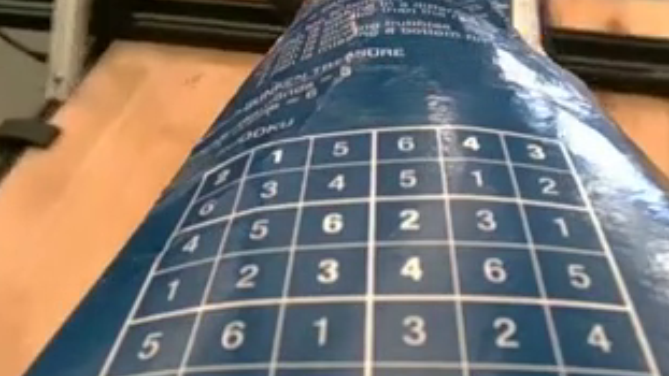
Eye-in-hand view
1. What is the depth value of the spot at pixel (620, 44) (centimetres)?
67.0 centimetres
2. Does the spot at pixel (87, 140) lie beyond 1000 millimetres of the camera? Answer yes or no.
no
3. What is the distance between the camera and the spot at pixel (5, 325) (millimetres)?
471 millimetres
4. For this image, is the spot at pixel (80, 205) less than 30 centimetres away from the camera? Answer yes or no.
no
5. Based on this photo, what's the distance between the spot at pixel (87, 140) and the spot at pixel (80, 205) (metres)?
0.082 metres
